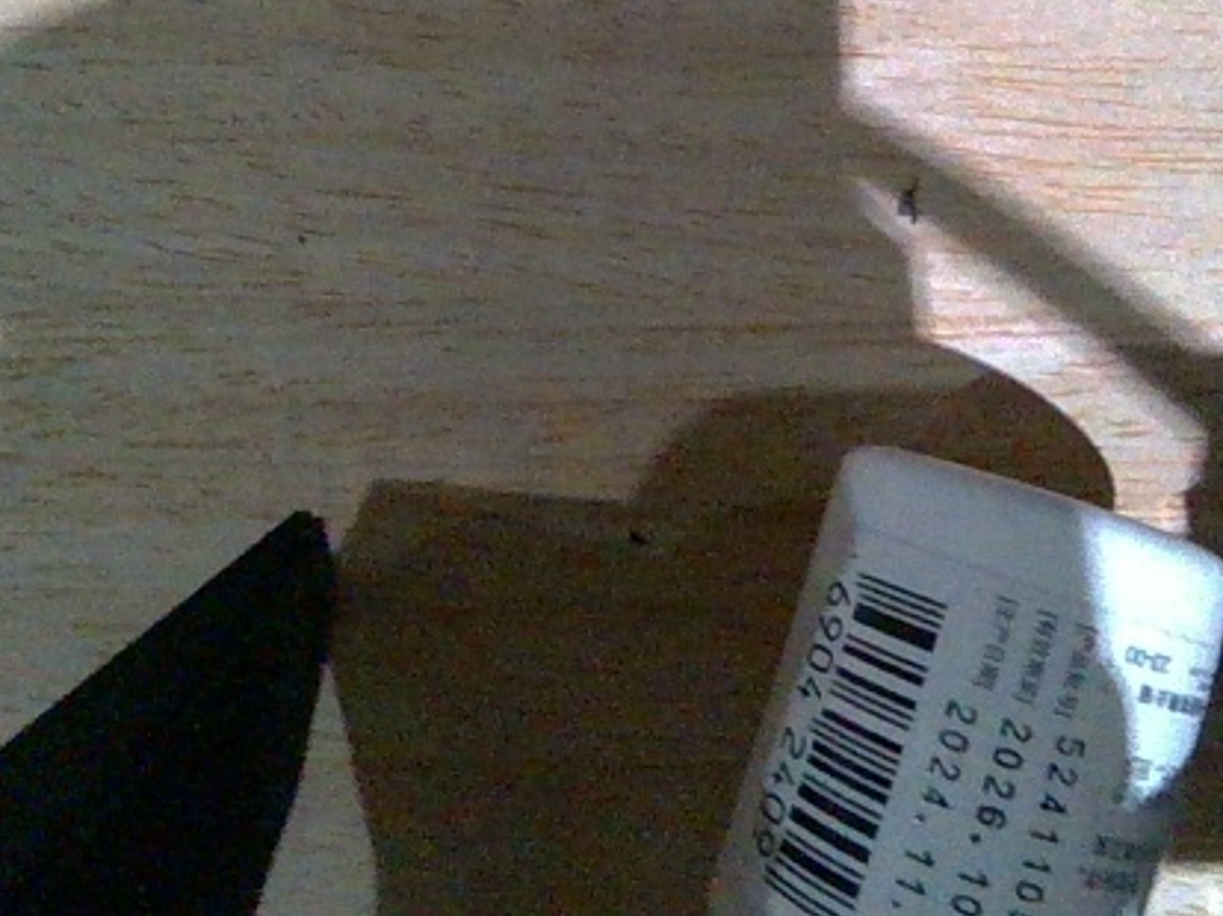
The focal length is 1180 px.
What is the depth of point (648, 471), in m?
0.105
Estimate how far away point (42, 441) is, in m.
0.105
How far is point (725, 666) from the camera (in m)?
0.102
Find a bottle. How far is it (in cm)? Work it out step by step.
Position in the image: (955, 814)
Edge pixels: (769, 712), (1170, 825)
Span in pixels = √((1170 − 769)² + (825 − 712)²) = 417 px
Real span ≈ 2.9 cm
Distance = focal length × real span / span in pixels = 1180 × 2.9 / 417 = 8.2 cm
